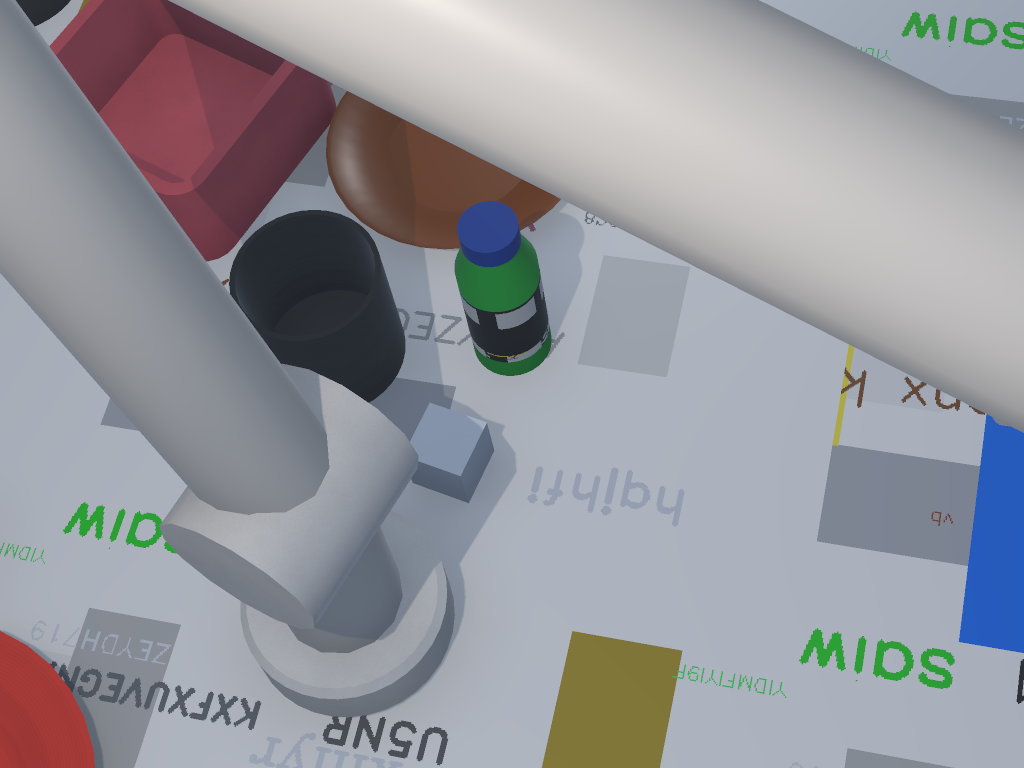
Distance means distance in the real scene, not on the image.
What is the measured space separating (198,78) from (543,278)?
25.6 centimetres

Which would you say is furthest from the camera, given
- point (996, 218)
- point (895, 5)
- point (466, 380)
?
point (895, 5)

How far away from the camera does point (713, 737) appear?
861mm

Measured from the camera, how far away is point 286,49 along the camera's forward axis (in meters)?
0.411

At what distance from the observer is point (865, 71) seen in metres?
0.389

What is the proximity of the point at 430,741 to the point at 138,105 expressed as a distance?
43.5 centimetres

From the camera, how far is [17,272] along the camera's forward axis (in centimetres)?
61.5

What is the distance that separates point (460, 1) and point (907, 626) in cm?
56.7

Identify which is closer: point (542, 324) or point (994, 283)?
point (994, 283)

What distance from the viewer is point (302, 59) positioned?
1.351ft

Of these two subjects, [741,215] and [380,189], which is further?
[380,189]

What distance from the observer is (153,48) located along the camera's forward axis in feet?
3.603

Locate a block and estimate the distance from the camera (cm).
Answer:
[451,452], 91.2 cm

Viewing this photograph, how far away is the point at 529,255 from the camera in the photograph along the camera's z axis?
898 mm

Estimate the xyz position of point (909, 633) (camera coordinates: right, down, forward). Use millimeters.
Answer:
(192, 120, 875)

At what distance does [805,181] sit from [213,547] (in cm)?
42.0

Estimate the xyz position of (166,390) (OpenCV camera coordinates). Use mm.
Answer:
(-127, 2, 668)

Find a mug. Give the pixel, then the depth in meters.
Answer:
(318,293), 1.000 meters

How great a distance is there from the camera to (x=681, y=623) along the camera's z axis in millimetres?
890
